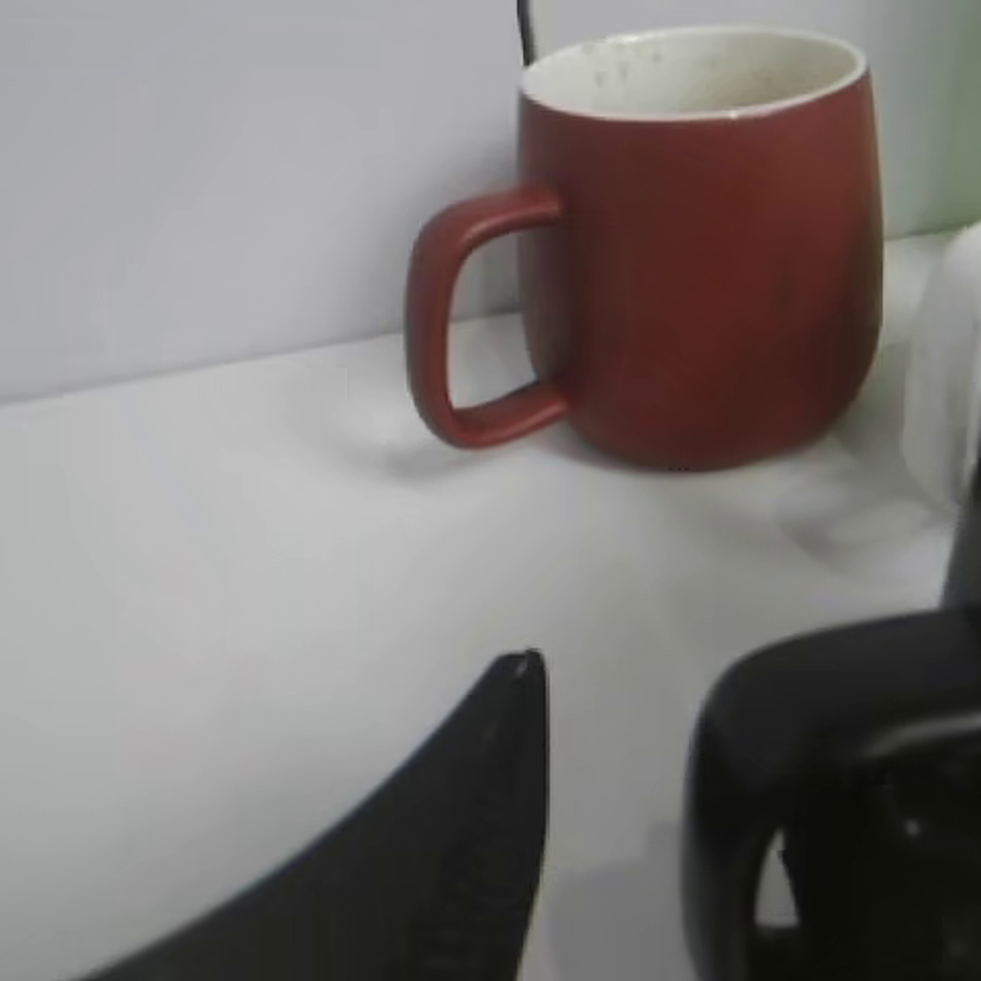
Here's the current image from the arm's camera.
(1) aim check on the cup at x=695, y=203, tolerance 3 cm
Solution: nope
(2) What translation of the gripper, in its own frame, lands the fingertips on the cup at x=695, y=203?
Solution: right by 0.8 cm, then up by 5.1 cm, then forward by 10.6 cm
